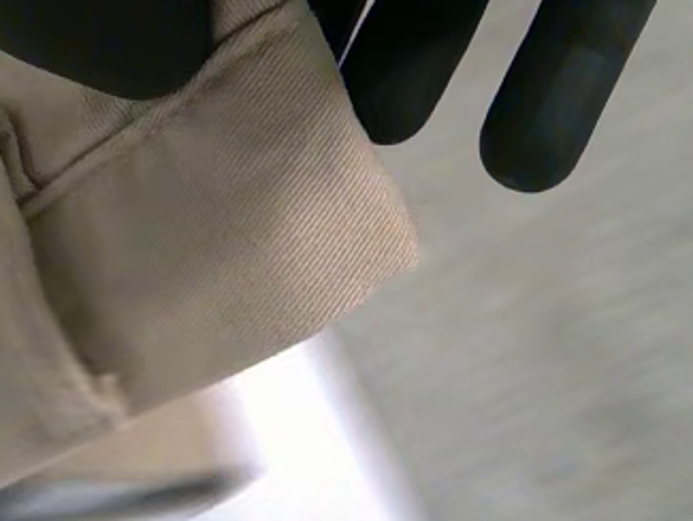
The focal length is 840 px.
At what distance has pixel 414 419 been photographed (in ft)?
1.971

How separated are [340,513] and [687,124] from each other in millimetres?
319

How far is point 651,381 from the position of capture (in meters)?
0.556

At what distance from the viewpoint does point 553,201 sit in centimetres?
56.1

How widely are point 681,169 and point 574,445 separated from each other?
189mm

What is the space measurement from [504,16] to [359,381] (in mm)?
271

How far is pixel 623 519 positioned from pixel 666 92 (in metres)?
0.272

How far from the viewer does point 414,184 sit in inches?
23.04

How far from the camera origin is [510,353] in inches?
22.77

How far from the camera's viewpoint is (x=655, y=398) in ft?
1.826

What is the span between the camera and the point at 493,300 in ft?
1.896

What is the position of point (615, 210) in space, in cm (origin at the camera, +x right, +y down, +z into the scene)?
(17.0, -3.3, 55.2)

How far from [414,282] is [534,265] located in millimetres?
81

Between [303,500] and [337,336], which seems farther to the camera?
[337,336]

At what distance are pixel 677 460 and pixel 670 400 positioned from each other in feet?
0.121

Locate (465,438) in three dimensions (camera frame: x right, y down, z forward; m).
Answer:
(0.079, 0.118, 0.592)

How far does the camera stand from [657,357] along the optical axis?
554 millimetres

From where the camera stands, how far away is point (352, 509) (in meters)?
0.538

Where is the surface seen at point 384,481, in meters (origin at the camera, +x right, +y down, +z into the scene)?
(0.025, 0.152, 0.610)
